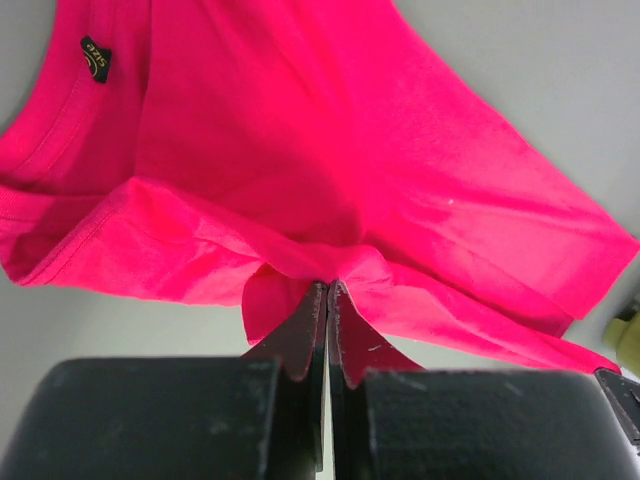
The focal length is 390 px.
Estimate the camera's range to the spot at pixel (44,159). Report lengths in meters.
0.198 meters
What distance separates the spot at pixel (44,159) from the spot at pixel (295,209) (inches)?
5.7 inches
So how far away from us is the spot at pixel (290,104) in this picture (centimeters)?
23.5 centimeters
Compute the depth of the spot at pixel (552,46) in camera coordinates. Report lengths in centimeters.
30.1 centimeters
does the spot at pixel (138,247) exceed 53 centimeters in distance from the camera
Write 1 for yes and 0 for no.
0
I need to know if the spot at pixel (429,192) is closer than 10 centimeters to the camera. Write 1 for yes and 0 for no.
0
